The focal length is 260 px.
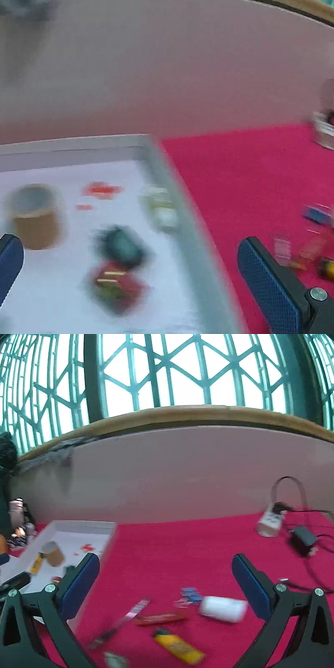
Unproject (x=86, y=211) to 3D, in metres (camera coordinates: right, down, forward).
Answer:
(-0.090, 0.051, 0.280)

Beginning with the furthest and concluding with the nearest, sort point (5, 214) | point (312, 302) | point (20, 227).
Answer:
point (5, 214), point (20, 227), point (312, 302)

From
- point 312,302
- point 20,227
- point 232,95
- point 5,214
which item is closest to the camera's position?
point 312,302

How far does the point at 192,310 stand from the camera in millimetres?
198

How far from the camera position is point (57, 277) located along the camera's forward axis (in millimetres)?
205

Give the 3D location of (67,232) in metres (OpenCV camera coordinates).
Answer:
(-0.103, 0.070, 0.250)

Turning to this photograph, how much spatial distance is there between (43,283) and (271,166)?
0.358 metres

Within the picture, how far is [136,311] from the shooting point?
191 mm

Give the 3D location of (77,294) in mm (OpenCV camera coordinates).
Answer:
(-74, 111, 196)

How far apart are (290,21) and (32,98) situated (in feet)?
1.558

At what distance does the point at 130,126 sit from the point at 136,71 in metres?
0.089

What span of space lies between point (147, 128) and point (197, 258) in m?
0.252

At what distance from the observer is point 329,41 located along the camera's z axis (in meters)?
0.461

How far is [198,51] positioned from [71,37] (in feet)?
0.632

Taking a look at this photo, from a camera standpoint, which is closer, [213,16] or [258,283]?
[258,283]

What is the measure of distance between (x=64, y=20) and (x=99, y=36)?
0.054 m

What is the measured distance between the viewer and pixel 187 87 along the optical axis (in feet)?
1.327

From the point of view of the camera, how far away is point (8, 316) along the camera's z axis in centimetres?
16.2

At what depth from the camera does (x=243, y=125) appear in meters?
0.489

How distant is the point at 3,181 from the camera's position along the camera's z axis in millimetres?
301

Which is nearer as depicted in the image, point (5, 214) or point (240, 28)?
point (5, 214)

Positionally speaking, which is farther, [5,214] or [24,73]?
[24,73]

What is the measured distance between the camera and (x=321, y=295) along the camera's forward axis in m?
0.070
